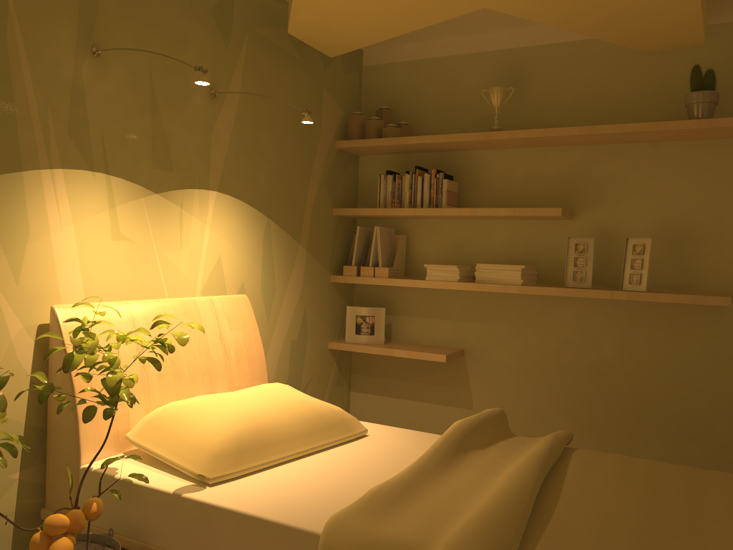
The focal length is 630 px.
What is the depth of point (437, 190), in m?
3.629
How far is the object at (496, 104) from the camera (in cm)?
348.6
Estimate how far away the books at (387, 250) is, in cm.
378.1
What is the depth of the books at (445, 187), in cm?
361.2
